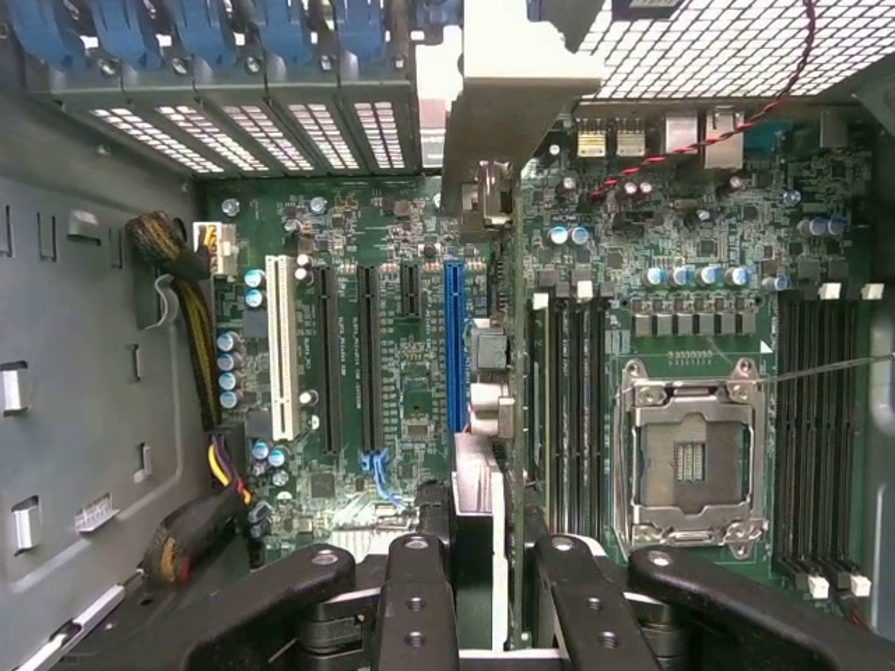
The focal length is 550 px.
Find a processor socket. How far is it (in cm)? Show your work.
Position in the image: (688, 436)
Edges: (689, 380), (689, 545)
Apparent span = 545 − 380 = 165 px
Actual span ≈ 8.2 cm
Distance from the camera = focal length × actual span / apparent span = 550 × 8.2 / 165 = 27.3 cm
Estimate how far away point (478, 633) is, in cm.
11.6
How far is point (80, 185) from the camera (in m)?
0.176
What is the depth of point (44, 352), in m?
0.159
